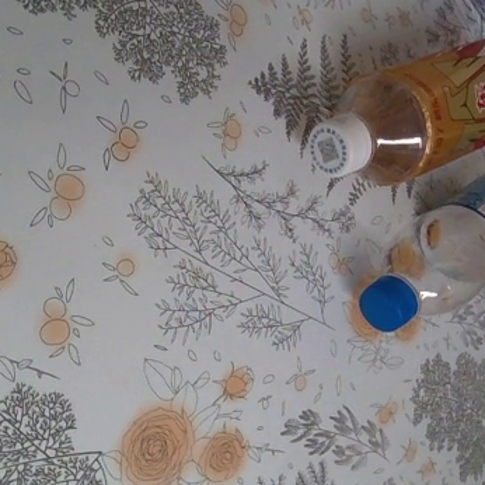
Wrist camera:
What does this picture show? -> It shows plastic bottles lying on a light surface with a printed floral and leaf pattern.
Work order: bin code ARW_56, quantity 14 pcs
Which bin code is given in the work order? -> ARW_56
how far forward must the claw go to be level with the round bottles near (435, 112)
Tell me briefly. -> 22.8 cm along the approach axis.
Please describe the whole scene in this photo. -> Plastic bottles lie on a pale surface printed with grey leaves and branches and orange flowers and berries. One bottle has a white cap and an orange-yellow label, and another is clear with a blue cap. The bottles are on the right side, and the rest of the patterned surface is mostly bare.
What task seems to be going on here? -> It may be picking up or sorting bottles, though no action is visible.
Could you tell me the side and height adjustment to line the gripper up with the round bottles near (435, 112)? Answer in a sentence. -> Move the gripper 10.1 cm to the right and 2.5 cm up.
